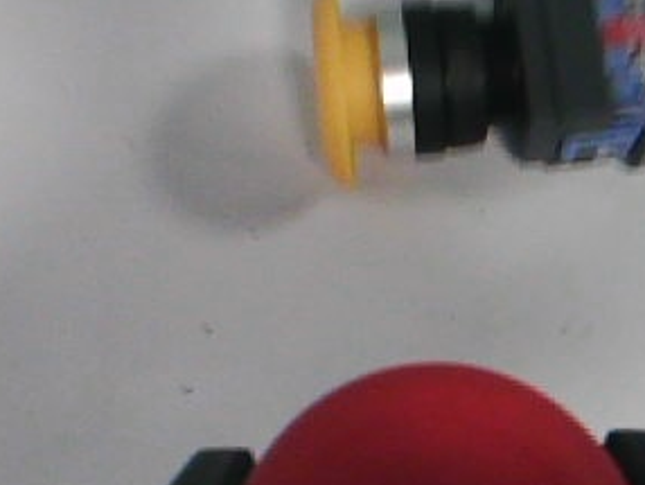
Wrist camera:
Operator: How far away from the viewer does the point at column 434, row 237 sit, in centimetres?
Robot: Close to 22.3 cm.
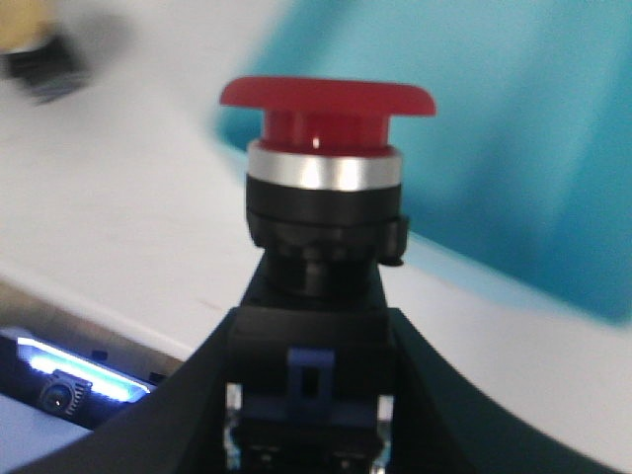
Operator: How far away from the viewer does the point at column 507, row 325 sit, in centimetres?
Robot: Close to 34.7 cm.
